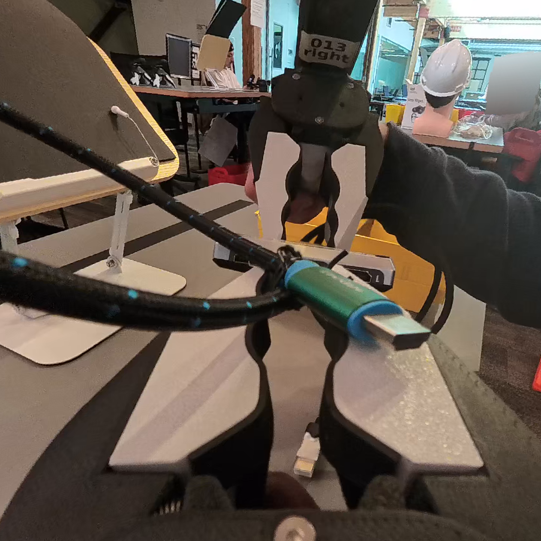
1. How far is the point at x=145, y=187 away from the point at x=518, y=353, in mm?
about 1783 mm
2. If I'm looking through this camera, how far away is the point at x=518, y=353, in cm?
about 143.3 cm
